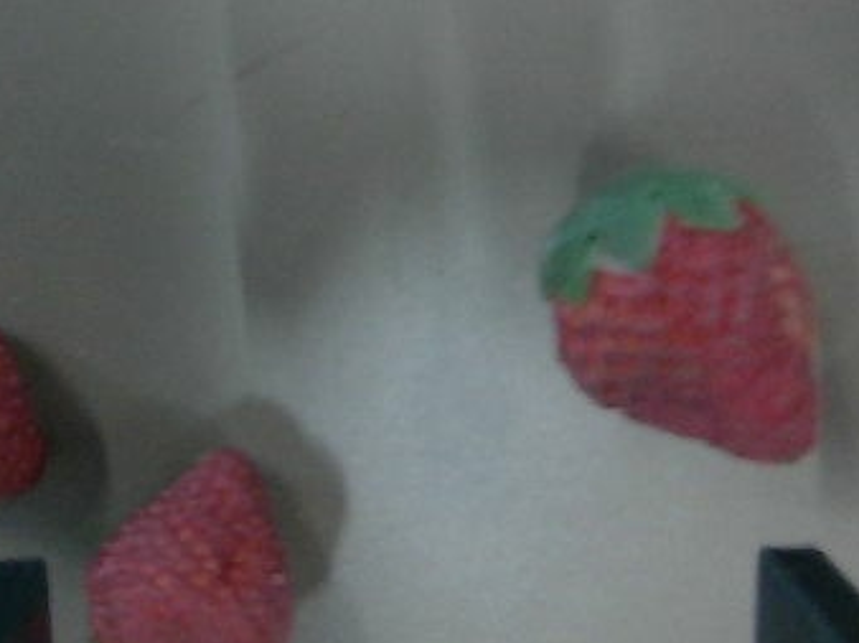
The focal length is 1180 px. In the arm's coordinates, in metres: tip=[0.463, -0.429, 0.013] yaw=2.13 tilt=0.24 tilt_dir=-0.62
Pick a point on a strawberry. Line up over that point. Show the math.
Strawberry: pixel (677, 293)
Going straight down, the gripper lands at: (418, 504)
Error right in the image ≈ 0.034 m
Error up in the image ≈ 0.046 m
Image right, in the arm's axes = (cos(yaw), sin(yaw)) = (cos(2.13), sin(2.13)) = (-0.531, 0.848)
Image up, in the arm's axes = (-sin(yaw), cos(yaw)) = (-0.848, -0.531)
Move = error right × image right + error up × image up = 0.034 × (-0.531, 0.848) + 0.046 × (-0.848, -0.531) = (-0.057, 0.004) m
New position = tip + move = (0.463, -0.429) + (-0.057, 0.004) = (0.406, -0.425) m
Length of the move = √((-0.057)² + 0.004²) = 0.057 m
Lined up before the move (within 0.02 m)? 0.057 ≥ 0.02, so no
